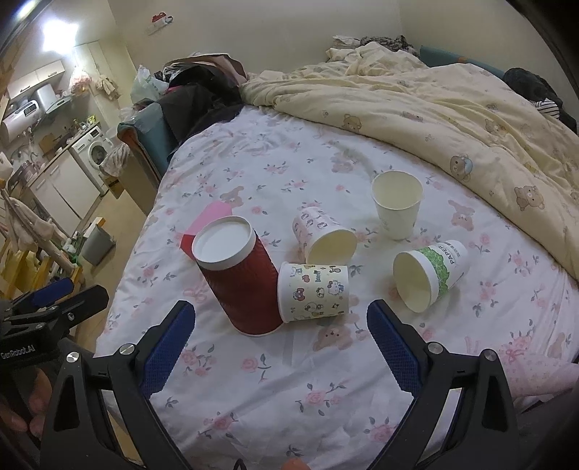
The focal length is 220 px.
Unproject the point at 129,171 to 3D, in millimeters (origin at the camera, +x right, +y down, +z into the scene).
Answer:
(-658, -302, 772)

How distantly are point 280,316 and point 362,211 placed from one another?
0.728 feet

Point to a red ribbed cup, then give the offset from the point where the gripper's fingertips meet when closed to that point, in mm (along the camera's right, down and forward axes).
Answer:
(239, 278), offset (-37, -3, 62)

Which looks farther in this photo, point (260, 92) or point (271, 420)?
point (260, 92)

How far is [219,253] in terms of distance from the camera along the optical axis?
0.183 meters

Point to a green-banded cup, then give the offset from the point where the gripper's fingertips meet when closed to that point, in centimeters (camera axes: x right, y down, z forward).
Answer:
[429, 273], offset (14.5, -0.4, 5.2)

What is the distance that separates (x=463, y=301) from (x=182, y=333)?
291 mm

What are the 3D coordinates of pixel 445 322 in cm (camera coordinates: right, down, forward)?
(19.0, 9.5, 19.2)

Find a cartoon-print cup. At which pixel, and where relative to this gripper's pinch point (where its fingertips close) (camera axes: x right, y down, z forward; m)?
(313, 291), offset (0.032, 0.014, 0.087)

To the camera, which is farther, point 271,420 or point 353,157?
point 353,157

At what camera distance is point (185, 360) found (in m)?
0.236

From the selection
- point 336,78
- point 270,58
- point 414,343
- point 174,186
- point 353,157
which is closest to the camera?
point 414,343

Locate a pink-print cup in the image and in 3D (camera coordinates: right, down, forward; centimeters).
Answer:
(322, 235), at (4.7, -0.6, 24.6)

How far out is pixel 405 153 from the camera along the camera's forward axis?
39.9cm

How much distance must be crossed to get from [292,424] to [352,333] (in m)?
0.120

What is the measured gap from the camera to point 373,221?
1.078ft

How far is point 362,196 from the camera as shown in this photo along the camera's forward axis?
1.206 ft

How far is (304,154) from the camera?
0.492 metres

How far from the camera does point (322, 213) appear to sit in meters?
0.286

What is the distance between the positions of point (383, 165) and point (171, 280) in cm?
43.7

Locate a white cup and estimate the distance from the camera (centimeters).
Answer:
(398, 203), 27.4 centimeters

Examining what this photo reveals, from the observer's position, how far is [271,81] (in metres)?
0.781

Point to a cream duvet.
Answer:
(452, 109)
